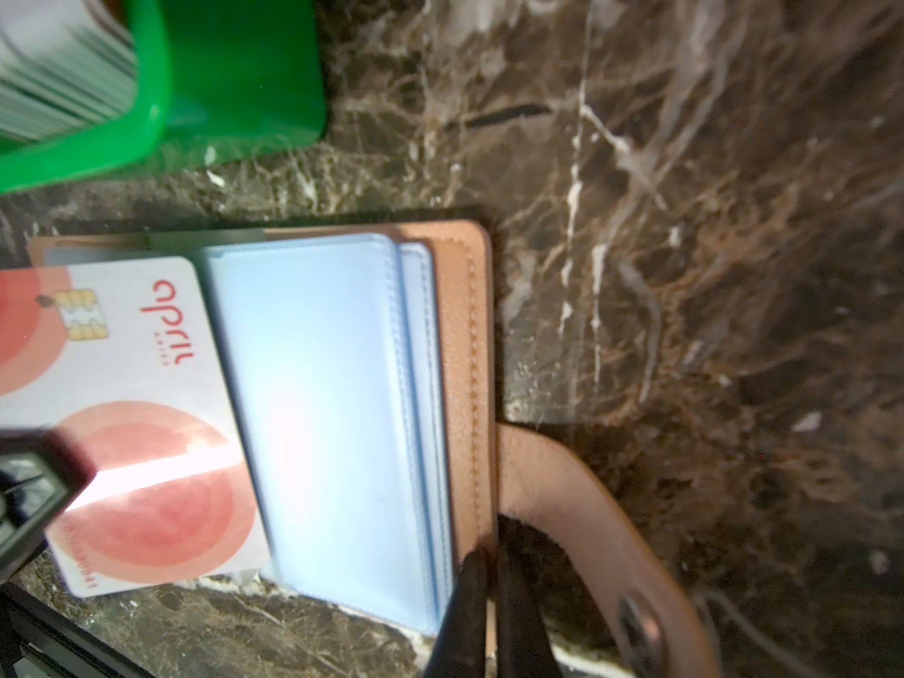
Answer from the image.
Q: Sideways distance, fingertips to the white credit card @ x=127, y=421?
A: Left 8.6 centimeters.
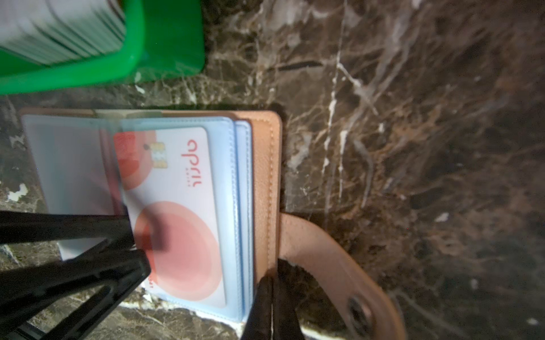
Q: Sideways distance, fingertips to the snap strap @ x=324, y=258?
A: Right 2.2 centimeters.
